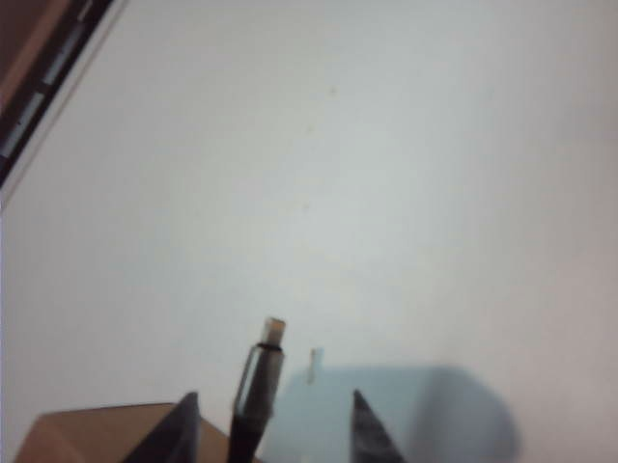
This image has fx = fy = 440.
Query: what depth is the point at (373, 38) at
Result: 21.7 cm
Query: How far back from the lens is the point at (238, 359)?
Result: 19.1 cm
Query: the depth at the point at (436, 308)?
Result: 16.4 cm
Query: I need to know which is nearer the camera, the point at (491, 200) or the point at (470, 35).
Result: the point at (491, 200)
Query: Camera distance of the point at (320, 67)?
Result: 22.6 cm
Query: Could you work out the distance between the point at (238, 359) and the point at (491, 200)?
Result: 12.4 cm
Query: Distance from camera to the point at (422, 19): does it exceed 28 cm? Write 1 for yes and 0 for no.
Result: 0
